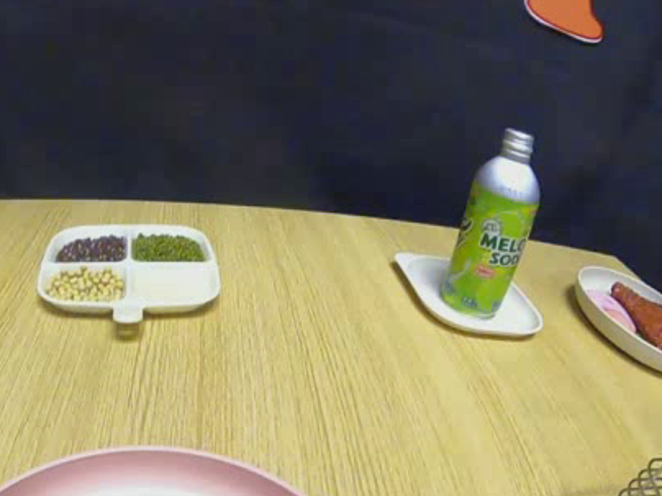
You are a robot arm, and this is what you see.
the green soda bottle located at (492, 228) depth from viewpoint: 46.9 centimetres
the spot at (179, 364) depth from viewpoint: 36.4 centimetres
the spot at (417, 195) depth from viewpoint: 80.3 centimetres
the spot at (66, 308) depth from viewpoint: 38.8 centimetres
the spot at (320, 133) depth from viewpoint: 74.1 centimetres
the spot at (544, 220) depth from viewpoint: 86.6 centimetres
